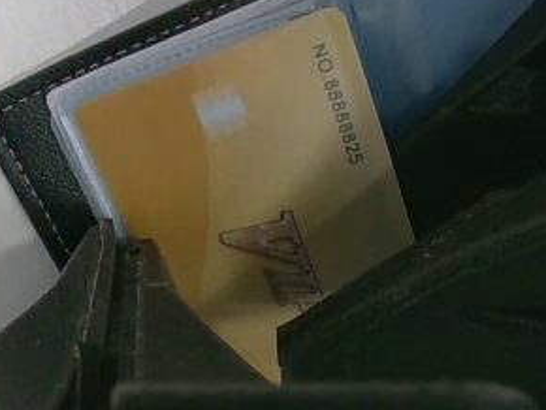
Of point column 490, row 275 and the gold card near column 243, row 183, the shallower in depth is point column 490, row 275.
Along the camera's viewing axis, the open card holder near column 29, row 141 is 13.5 centimeters out.
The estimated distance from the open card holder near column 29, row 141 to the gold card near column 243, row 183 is 4.3 centimeters.
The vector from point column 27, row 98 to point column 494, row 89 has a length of 8.7 centimeters.
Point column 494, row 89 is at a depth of 14.3 centimeters.
